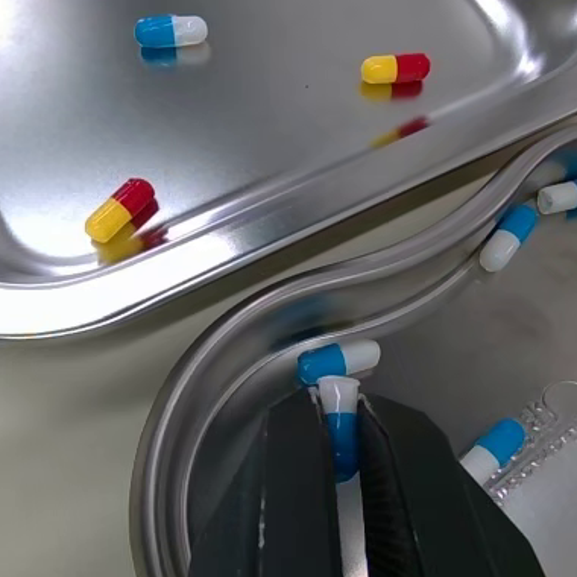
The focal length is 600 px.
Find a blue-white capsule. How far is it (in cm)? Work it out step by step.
Location: (164, 29)
Edge pixels: (135, 31), (207, 31)
Span in pixels = 207 - 135 = 72 px
Physical span: about 2.0 cm
Distance from the camera = focal length * physical span / span in pixels = 600 * 2.0 / 72 = 16.7 cm
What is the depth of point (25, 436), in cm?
13.6
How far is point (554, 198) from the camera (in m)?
0.152
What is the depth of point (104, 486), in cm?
13.3
